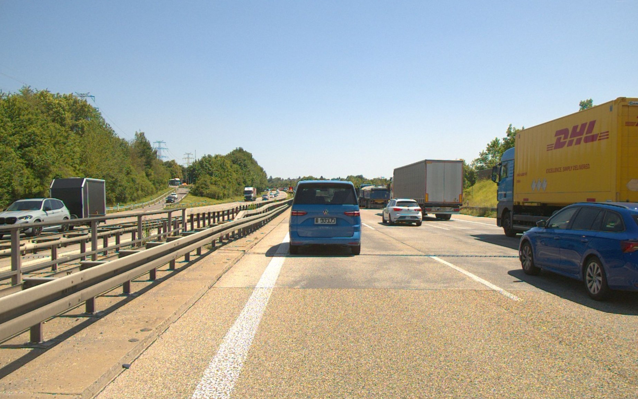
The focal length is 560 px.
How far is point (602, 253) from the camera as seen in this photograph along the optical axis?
27.8ft

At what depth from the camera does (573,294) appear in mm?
8872

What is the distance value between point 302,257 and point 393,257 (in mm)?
2241

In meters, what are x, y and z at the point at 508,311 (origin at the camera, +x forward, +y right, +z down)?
(7.43, 2.52, 1.43)

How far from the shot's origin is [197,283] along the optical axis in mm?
8986

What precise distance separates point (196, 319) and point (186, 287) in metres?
1.78

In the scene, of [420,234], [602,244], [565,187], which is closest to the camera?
[602,244]

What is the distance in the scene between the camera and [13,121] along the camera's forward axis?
59.3m

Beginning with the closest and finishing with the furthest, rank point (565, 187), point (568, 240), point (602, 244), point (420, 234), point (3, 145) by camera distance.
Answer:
point (602, 244)
point (568, 240)
point (565, 187)
point (420, 234)
point (3, 145)

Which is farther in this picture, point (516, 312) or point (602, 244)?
point (602, 244)

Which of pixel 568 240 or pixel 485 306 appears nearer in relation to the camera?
pixel 485 306

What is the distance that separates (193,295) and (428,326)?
11.0 feet

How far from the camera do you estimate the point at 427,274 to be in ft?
35.2

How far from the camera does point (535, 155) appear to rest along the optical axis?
65.3 feet

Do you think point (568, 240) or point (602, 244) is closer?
point (602, 244)

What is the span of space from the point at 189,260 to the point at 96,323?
18.8 ft

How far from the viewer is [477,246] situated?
1702 centimetres

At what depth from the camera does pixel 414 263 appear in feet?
40.8

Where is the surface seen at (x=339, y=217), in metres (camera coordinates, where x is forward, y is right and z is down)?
(13.84, 0.50, 0.43)

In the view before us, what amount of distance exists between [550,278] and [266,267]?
5.51 meters

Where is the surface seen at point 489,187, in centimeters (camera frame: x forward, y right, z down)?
(6889, 2105, -139)

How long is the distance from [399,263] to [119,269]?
284 inches

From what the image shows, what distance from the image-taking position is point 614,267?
8172 mm
